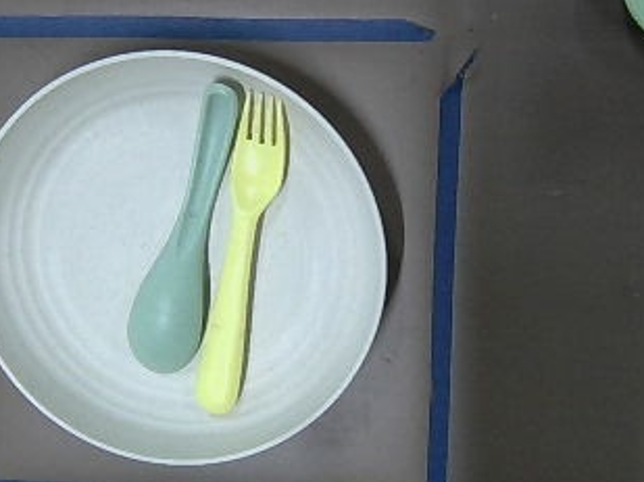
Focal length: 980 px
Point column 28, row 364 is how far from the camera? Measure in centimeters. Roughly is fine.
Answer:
Roughly 50 centimeters.
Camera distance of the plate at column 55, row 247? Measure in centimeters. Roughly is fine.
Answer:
50 centimeters or so.
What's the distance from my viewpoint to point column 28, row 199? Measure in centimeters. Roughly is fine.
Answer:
It's roughly 49 centimeters from the lens.
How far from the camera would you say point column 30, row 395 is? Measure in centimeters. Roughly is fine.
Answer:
Looks like 49 centimeters.
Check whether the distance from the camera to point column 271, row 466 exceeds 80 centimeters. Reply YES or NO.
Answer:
NO
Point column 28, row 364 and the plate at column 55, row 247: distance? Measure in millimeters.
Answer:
My estimate is 62 millimeters.
